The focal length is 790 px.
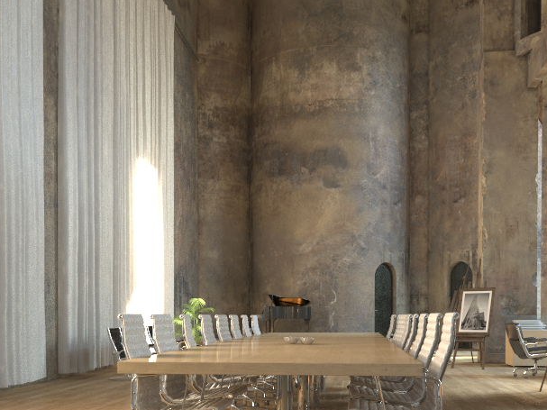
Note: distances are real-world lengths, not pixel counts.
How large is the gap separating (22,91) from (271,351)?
7.32 metres

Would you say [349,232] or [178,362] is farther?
[349,232]

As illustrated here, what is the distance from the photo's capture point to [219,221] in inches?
976

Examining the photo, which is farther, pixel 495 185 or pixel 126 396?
pixel 495 185

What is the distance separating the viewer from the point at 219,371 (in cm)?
409

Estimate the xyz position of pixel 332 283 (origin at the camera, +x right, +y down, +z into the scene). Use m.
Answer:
(1.76, 2.32, 23.57)

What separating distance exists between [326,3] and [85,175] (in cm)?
1326

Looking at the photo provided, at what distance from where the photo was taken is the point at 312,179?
2409 cm

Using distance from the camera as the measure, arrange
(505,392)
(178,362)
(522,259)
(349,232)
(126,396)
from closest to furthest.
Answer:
(178,362) → (126,396) → (505,392) → (522,259) → (349,232)

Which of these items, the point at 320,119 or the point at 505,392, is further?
the point at 320,119

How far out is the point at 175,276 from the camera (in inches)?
829

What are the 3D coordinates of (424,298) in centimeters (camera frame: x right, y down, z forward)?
(477, 296, 2516)

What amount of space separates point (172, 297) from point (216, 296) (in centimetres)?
455

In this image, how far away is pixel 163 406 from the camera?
4.85 meters

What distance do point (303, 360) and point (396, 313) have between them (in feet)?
67.3

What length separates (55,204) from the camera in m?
12.7

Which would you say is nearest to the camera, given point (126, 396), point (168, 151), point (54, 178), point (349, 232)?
point (126, 396)

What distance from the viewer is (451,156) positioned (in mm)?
24599

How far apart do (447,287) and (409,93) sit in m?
6.27

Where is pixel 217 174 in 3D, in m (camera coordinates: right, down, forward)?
(-1.74, -0.93, 24.97)

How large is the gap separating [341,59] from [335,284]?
6596mm

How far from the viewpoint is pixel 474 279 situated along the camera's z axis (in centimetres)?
2354

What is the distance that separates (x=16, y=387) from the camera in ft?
35.5
